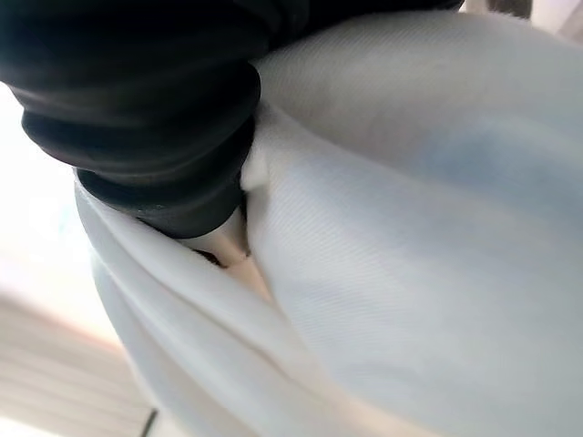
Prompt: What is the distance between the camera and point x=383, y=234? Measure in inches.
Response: 3.2 inches

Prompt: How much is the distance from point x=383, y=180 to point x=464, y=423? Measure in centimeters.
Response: 8.8 centimeters

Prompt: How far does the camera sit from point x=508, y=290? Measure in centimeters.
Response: 8.1 centimeters

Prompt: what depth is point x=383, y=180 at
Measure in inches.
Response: 3.1 inches

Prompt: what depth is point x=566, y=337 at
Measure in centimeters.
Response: 7.5 centimeters

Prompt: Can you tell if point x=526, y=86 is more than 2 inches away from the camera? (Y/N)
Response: Y

